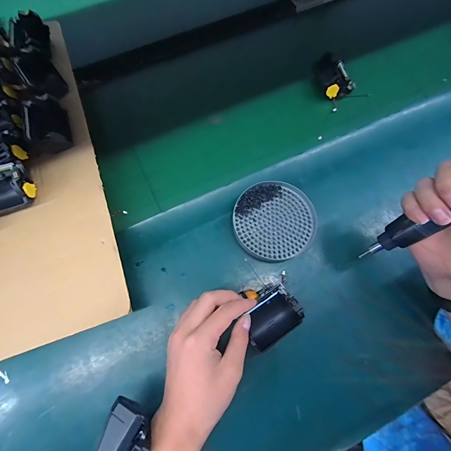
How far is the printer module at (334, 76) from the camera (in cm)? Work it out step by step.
Endpoints: (320, 57), (342, 97)
Physical span ≈ 8.1 cm
Span in the image = √((342 - 320)² + (97 - 57)²) = 46 px
Focal length ≈ 260 px
Depth = focal length × physical span / span in the image = 260 × 8.1 / 46 = 45.8 cm
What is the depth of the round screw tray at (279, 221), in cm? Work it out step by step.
Endpoints: (232, 221), (316, 221)
Physical span ≈ 12.1 cm
Span in the image = 316 - 232 = 84 px
Depth = focal length × physical span / span in the image = 260 × 12.1 / 84 = 37.5 cm
